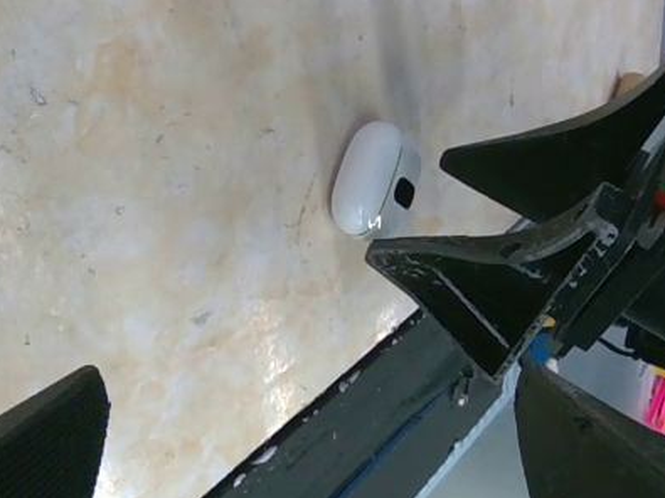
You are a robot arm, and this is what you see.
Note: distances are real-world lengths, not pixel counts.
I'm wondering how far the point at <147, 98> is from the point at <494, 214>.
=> 277 millimetres.
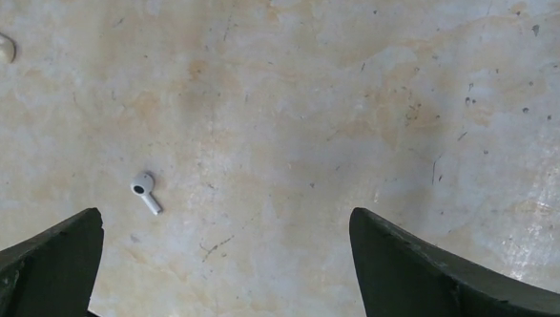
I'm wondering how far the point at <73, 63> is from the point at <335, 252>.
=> 235 millimetres.
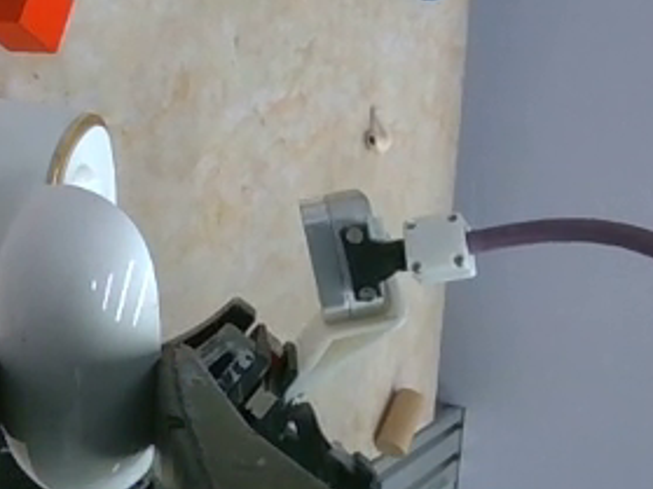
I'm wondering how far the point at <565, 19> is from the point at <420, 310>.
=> 270 millimetres.
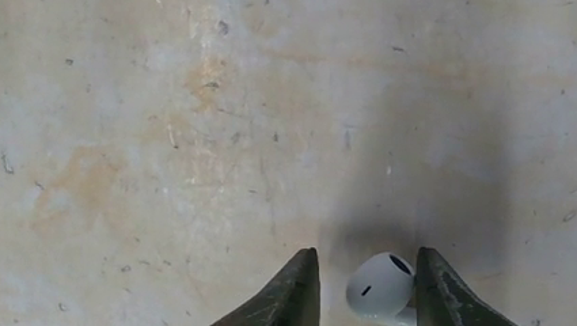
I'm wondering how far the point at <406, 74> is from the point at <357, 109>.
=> 15 millimetres.
